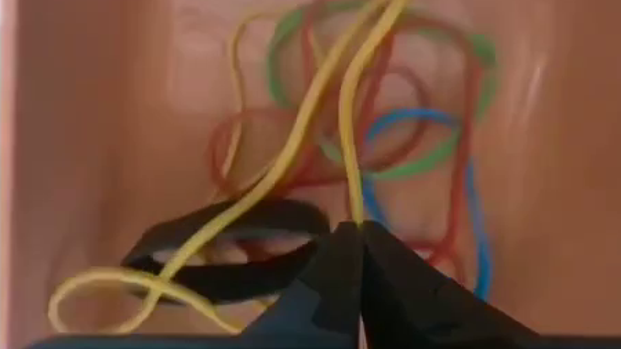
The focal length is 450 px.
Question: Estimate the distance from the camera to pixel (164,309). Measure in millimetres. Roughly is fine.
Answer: 144 mm.

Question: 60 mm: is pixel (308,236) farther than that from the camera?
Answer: Yes.

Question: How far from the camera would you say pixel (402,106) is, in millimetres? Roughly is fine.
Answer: 132 mm.

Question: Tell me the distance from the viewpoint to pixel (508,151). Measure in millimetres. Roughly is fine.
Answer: 136 mm.

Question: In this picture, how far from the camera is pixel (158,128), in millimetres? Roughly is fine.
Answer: 135 mm.

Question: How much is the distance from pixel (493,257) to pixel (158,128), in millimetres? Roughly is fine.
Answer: 112 mm.

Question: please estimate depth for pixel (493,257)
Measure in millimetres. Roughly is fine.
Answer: 143 mm.

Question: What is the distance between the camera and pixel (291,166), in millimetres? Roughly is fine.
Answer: 136 mm.

